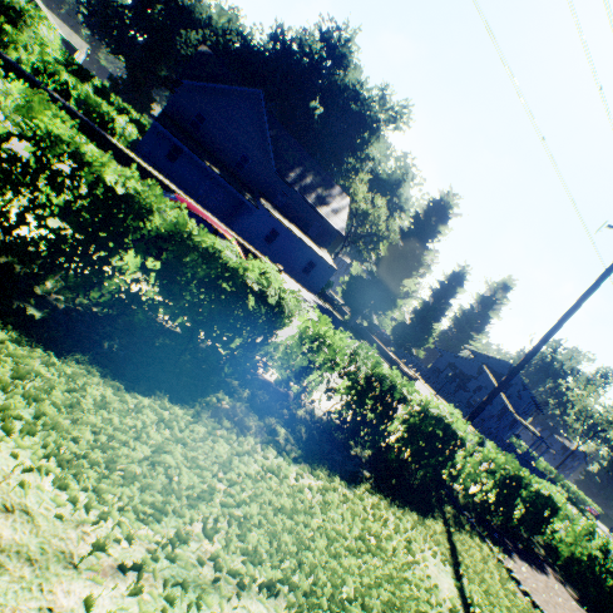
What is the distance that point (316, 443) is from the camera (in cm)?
699

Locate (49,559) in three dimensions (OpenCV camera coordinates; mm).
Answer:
(-1578, 1569, 2442)

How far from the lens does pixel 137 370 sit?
4.98 metres

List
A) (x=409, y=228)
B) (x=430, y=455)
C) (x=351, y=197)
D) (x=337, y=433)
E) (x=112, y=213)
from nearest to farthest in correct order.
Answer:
(x=112, y=213) < (x=337, y=433) < (x=430, y=455) < (x=409, y=228) < (x=351, y=197)

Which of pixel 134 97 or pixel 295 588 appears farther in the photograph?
pixel 134 97

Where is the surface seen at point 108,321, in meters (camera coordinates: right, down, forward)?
(-2.65, 0.23, 5.58)

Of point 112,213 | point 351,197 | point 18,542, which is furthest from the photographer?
point 351,197

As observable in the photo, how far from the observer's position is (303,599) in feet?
11.1

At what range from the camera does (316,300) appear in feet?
123

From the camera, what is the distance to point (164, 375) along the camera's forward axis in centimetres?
546

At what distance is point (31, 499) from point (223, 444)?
2.31 m

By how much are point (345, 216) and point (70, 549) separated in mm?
47336

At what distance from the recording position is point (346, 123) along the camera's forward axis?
175 feet

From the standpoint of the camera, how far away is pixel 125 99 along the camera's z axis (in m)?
75.7

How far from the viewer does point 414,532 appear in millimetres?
6626

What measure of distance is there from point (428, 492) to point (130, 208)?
8.51m

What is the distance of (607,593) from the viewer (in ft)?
34.6

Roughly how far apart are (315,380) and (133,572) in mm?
5964

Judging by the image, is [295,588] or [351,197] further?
[351,197]

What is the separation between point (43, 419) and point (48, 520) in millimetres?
978

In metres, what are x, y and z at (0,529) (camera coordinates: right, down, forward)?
(-1.84, 1.35, 2.42)

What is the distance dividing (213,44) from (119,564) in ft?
214

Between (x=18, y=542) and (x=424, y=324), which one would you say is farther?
(x=424, y=324)
